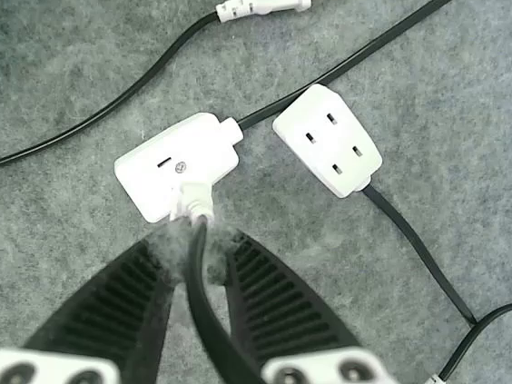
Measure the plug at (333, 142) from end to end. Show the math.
Actual span ≈ 5.2 cm
Endpoints: (295, 100), (368, 180)
Apparent span = √((368 − 295)² + (180 − 100)²) = 108 px
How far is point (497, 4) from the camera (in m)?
0.20
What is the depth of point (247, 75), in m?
0.19
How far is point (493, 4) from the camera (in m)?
0.20
